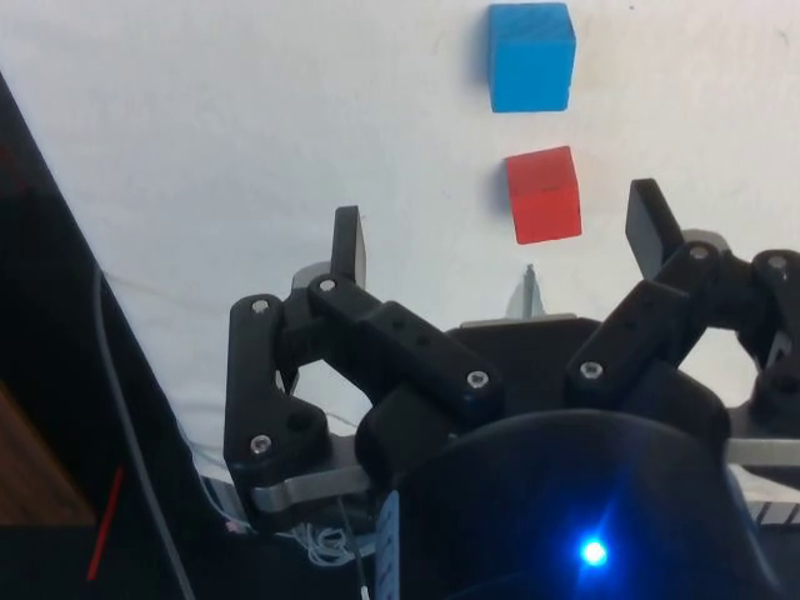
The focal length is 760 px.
Q: What's the span of the red cube at pixel (544, 195) along its longest direction in cm?
A: About 6.7 centimetres
Q: What does the red cube at pixel (544, 195) measure across in cm?
A: About 4.7 centimetres
Q: Identify whichever of the red cube at pixel (544, 195) and the blue cube at pixel (531, 56) lies farther from the camera.
A: The red cube
